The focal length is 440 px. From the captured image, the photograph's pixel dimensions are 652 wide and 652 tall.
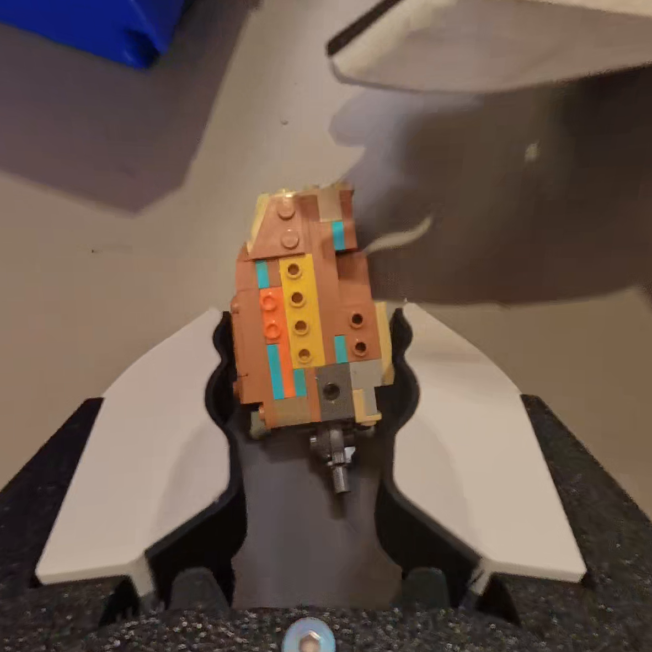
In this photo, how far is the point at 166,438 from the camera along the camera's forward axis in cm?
8.0

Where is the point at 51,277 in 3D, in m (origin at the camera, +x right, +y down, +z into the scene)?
(-0.091, -0.016, 0.145)

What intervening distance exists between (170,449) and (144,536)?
0.017 metres

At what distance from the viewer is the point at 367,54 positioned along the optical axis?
0.065m

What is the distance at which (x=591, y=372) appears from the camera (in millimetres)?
148

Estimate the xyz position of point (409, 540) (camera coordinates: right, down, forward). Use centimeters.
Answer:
(1.3, 3.4, 7.0)

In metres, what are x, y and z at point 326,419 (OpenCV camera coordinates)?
(0.000, 0.027, 0.128)

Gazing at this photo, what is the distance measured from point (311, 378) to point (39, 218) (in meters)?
0.107

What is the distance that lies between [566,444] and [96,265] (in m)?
0.143

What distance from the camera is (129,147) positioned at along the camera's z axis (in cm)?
15.1

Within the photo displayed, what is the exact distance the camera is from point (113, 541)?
0.205 feet

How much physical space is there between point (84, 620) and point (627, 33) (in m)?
0.101

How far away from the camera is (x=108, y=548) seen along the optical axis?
0.202 feet

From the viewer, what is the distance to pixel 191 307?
0.479 ft

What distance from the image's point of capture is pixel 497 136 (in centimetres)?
15.6

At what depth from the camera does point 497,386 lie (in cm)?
9.5
